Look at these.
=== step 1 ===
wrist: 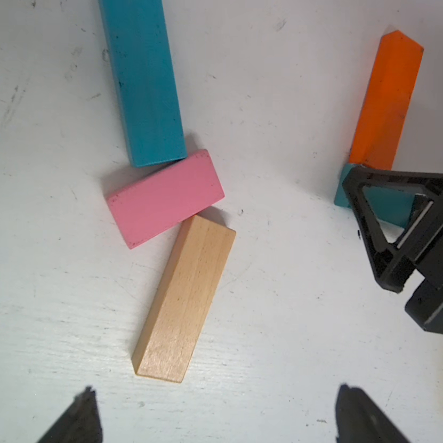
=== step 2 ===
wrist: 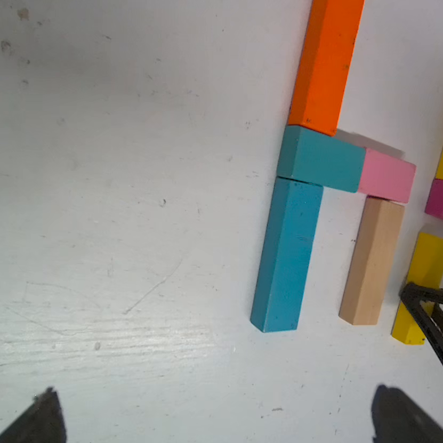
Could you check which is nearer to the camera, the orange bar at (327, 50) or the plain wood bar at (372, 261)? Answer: The orange bar
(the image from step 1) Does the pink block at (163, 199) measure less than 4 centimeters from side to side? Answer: Yes
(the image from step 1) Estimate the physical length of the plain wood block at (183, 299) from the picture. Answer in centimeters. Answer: About 8.9 centimeters
